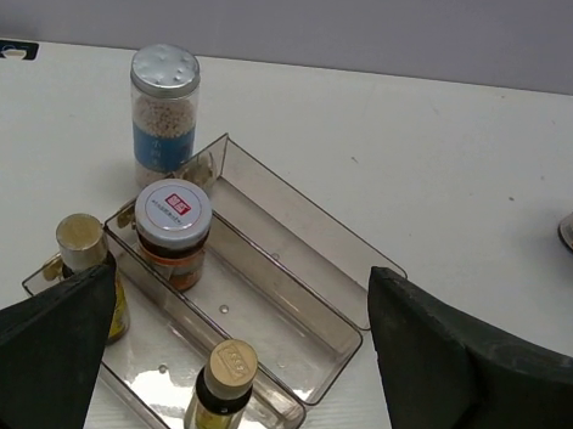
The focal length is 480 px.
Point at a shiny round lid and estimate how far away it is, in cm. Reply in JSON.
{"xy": [231, 367], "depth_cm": 26.5}
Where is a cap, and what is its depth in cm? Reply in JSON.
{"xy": [163, 69], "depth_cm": 39.9}
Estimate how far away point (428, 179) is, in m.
0.590
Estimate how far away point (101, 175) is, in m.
0.510
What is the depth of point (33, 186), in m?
0.488
